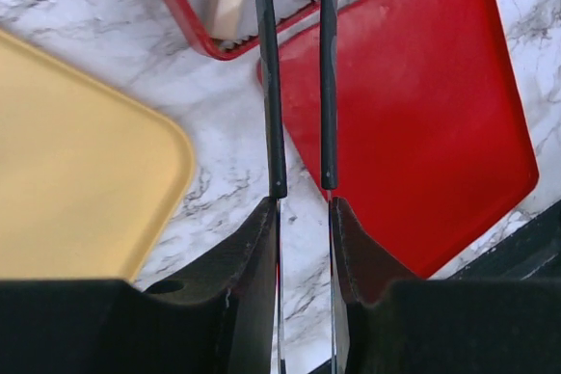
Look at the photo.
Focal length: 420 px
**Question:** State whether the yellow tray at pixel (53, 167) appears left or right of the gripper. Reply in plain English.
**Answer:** Left, judging by the image.

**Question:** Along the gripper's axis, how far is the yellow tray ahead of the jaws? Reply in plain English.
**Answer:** Around 0.070 m to go.

